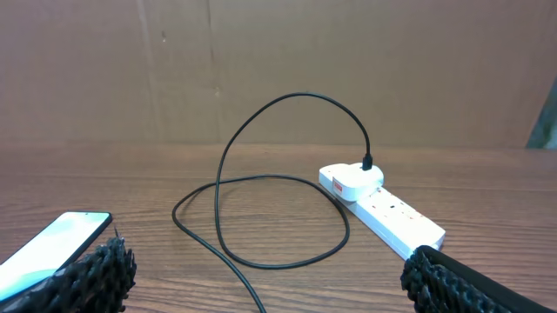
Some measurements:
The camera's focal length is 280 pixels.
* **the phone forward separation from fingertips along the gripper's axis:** 20 centimetres
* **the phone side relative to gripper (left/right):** left
